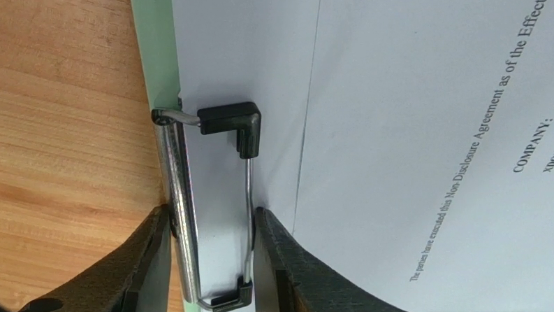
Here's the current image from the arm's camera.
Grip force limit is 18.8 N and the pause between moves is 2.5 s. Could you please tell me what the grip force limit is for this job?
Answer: The grip force limit is 18.8 N.
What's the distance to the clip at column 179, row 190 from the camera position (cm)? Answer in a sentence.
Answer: Measured from the camera, the clip at column 179, row 190 is 13.3cm away.
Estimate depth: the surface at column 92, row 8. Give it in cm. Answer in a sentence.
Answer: The surface at column 92, row 8 is at a depth of 10.0cm.
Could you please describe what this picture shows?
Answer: A dark two-fingered gripper is at the metal clip of a pale green folder or clipboard holding printed papers, which lies on a wooden surface.
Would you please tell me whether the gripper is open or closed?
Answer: It is partly open.
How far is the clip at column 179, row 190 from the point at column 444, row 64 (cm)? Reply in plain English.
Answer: Straight-line distance, the clip at column 179, row 190 to the point at column 444, row 64: 7.9cm.
